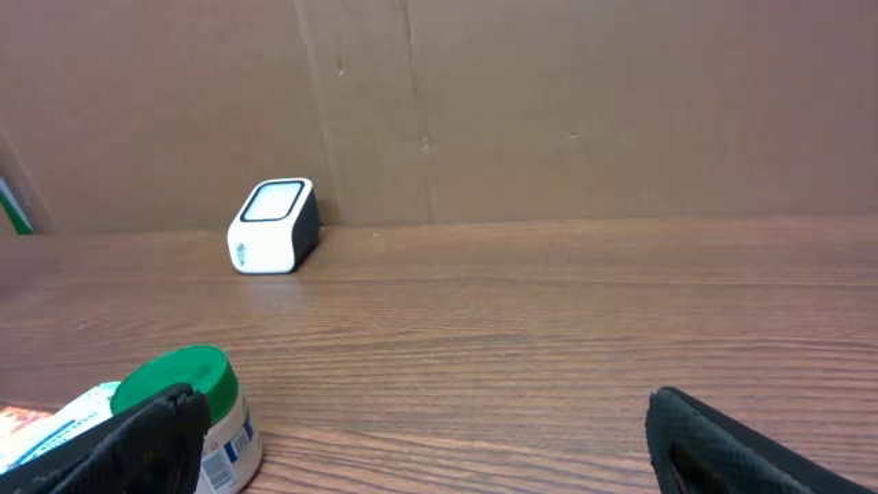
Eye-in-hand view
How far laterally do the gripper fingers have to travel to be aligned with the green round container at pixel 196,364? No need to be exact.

15 centimetres left

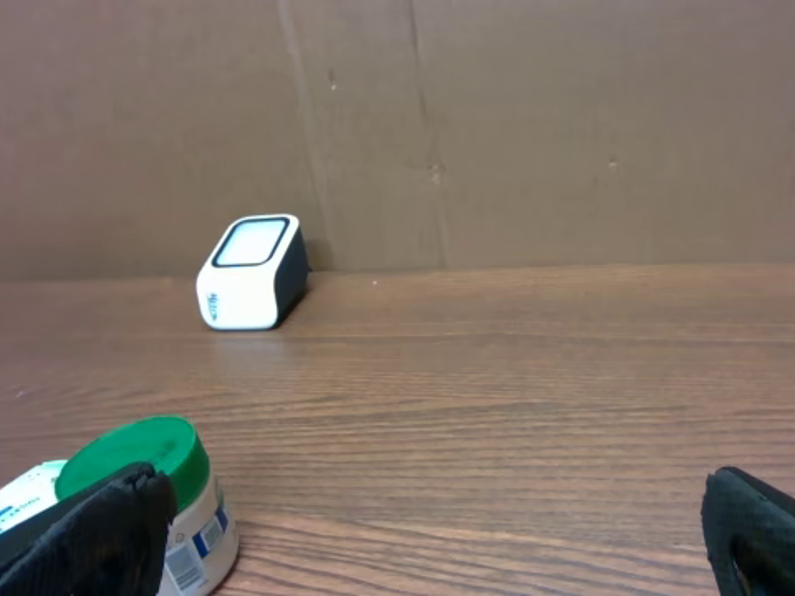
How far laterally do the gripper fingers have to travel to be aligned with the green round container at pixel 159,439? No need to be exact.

15 centimetres left

